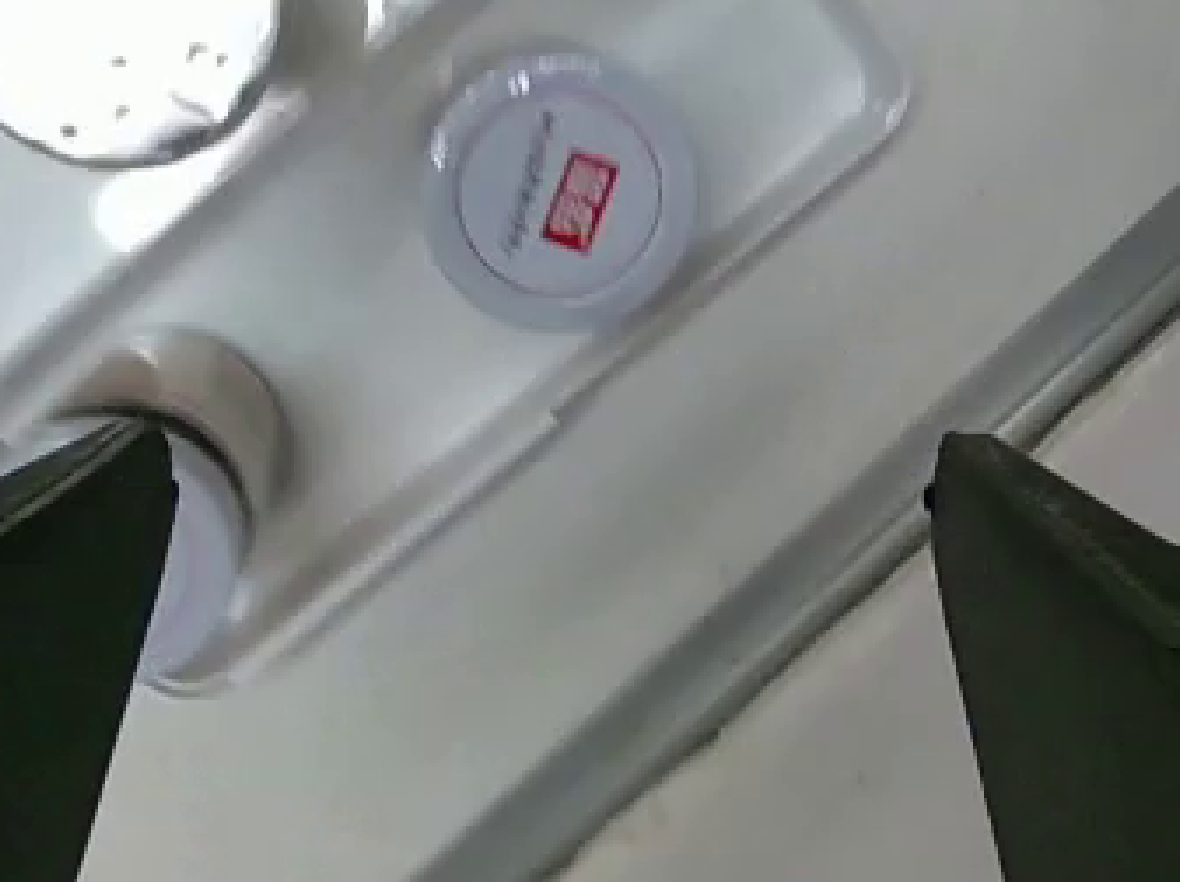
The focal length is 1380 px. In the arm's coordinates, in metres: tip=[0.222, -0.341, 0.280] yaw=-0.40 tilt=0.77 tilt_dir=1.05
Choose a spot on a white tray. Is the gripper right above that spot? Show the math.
White tray: at (803, 57)
Going straight down, the gripper lands at: (492, 299)
Offset right in the picture ≈ 0.092 m
Offset up in the picture ≈ 0.059 m
Picture right, in the arm's axes = (cos(yaw), sin(yaw)) = (cos(-0.40), sin(-0.40)) = (0.921, -0.389)
Picture up, in the arm's axes = (-sin(yaw), cos(yaw)) = (0.389, 0.921)
Move = offset right × picture right + offset up × picture up = 0.092 × (0.921, -0.389) + 0.059 × (0.389, 0.921) = (0.108, 0.019) m
New position = tip + move = (0.222, -0.341) + (0.108, 0.019) = (0.330, -0.322) m
Length of the move = √(0.108² + 0.019²) = 0.110 m
Lined up (within 0.02 m)? 0.110 ≥ 0.02, so no
